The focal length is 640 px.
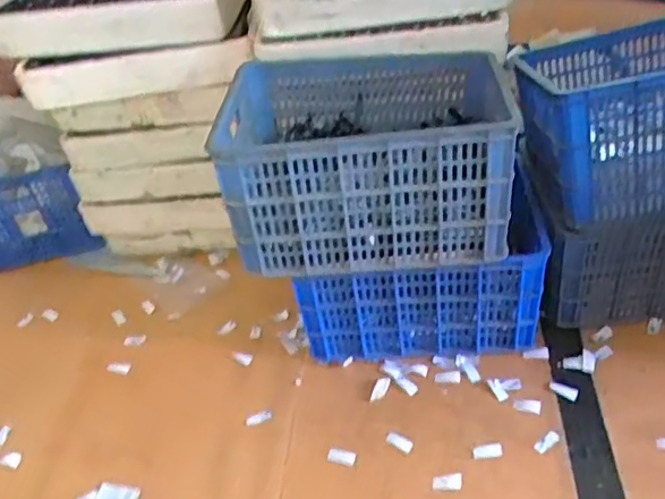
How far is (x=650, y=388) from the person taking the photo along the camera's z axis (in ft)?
3.712

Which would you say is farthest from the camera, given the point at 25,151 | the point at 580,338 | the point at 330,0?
the point at 25,151

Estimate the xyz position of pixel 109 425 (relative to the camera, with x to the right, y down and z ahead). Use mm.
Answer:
(-418, 330, 1225)

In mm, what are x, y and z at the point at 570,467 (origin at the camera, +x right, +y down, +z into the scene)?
(384, 352, 1023)

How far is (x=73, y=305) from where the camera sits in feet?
4.771

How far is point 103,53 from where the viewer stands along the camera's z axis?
1.260m

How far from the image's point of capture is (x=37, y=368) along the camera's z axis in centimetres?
133.9

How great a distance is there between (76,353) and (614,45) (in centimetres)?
125.1

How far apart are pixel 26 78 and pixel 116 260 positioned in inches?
17.72

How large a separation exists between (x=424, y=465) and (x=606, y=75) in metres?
0.864

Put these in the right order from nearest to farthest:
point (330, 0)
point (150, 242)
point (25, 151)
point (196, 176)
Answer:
point (330, 0) → point (196, 176) → point (150, 242) → point (25, 151)

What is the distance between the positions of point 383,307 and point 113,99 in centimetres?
68.8

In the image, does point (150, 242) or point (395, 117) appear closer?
point (395, 117)

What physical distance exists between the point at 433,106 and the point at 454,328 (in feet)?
1.384

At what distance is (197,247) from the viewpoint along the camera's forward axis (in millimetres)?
1524

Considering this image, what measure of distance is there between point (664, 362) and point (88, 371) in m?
1.121

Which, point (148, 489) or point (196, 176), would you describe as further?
point (196, 176)

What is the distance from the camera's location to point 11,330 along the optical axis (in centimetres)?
142.1

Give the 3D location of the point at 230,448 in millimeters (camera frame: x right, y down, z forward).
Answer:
(-182, 357, 1163)

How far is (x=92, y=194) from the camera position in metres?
1.425

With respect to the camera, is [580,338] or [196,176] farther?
[196,176]

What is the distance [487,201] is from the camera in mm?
1006

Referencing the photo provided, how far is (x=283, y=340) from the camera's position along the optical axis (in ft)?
4.344
